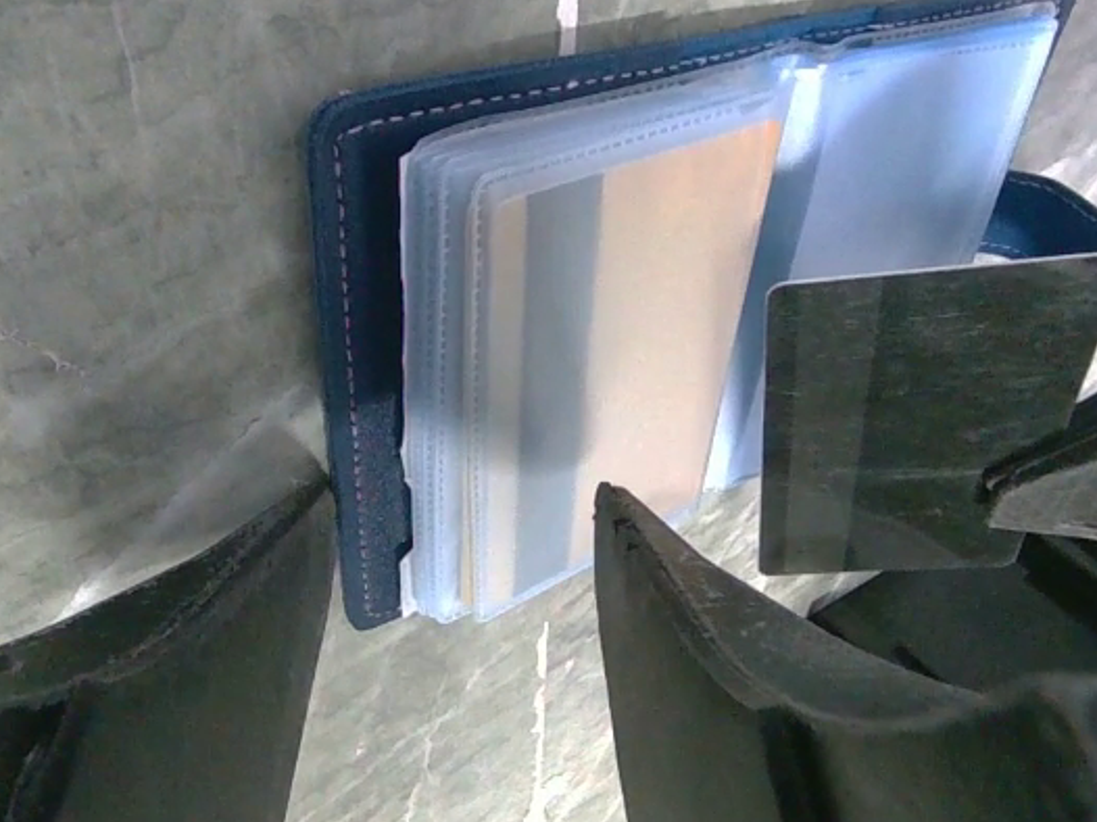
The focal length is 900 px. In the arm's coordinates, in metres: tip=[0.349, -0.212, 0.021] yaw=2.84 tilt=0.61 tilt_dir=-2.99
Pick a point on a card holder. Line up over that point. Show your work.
Card holder: at (370, 126)
Going straight down, the gripper lands at: (457, 499)
Gap right in the picture ≈ -0.008 m
Gap up in the picture ≈ 0.062 m
Picture right, in the arm's axes = (cos(yaw), sin(yaw)) = (cos(2.84), sin(2.84)) = (-0.955, 0.297)
Picture up, in the arm's axes = (-sin(yaw), cos(yaw)) = (-0.297, -0.955)
Move = gap right × picture right + gap up × picture up = -0.008 × (-0.955, 0.297) + 0.062 × (-0.297, -0.955) = (-0.011, -0.062) m
Target = tip + move = (0.349, -0.212) + (-0.011, -0.062) = (0.338, -0.274) m
Length of the move = √((-0.011)² + (-0.062)²) = 0.063 m
Already lined up (within 0.02 m)? 0.063 ≥ 0.02, so no
